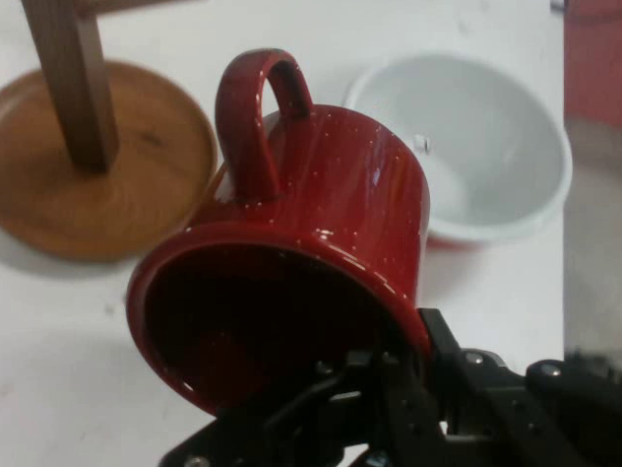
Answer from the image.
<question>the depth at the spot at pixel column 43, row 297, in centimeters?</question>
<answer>around 35.6 cm</answer>
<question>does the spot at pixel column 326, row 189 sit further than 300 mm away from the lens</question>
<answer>no</answer>
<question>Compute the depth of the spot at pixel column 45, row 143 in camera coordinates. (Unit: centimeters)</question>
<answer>around 39.5 cm</answer>
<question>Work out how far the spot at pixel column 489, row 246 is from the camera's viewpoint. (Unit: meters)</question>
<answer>around 0.435 m</answer>
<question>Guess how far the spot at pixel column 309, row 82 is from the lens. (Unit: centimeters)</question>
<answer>around 47.4 cm</answer>
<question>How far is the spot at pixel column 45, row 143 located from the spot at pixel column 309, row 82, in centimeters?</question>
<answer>around 20.0 cm</answer>
